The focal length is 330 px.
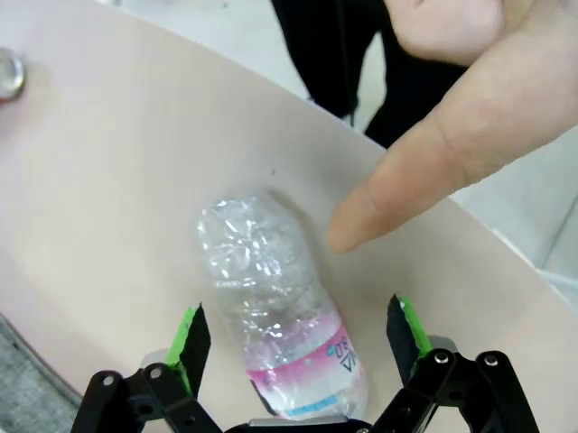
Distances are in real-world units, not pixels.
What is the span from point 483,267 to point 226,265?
0.151m

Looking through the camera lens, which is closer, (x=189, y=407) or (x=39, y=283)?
(x=189, y=407)

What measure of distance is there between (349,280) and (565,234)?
1.302 metres

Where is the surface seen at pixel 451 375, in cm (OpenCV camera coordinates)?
(4.9, 4.6, 8.4)

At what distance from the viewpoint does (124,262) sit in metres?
0.196

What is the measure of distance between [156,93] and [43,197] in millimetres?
119

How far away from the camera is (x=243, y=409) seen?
0.194 metres

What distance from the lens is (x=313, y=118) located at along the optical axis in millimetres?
182

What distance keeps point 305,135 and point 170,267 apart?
113 mm

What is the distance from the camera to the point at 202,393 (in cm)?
19.6

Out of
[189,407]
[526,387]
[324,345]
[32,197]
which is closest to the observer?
[189,407]

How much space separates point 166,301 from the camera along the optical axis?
0.195 metres

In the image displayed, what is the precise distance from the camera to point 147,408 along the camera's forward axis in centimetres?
8.7

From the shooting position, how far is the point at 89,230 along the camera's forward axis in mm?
198

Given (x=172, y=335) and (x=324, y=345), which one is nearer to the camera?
(x=324, y=345)

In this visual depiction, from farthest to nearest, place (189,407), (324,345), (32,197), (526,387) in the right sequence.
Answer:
(32,197), (526,387), (324,345), (189,407)

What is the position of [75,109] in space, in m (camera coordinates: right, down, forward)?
(-0.155, -0.084, 0.197)

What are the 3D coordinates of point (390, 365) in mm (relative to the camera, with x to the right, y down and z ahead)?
(63, 86, 183)

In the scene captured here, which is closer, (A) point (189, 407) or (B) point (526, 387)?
(A) point (189, 407)

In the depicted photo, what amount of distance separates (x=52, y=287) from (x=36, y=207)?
6.3 cm

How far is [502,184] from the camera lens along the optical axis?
0.979 metres

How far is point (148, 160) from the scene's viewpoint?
192 millimetres
